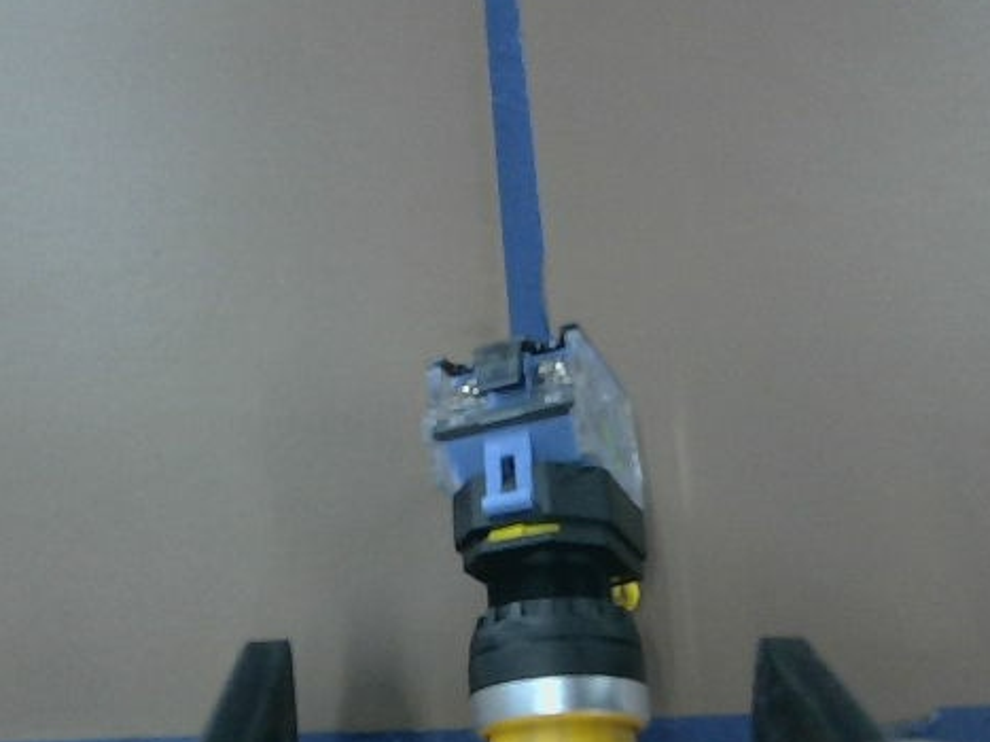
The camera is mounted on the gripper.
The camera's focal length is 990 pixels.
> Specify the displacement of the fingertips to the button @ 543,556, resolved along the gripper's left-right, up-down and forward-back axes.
0.3 cm to the right, 1.9 cm up, 0.9 cm forward
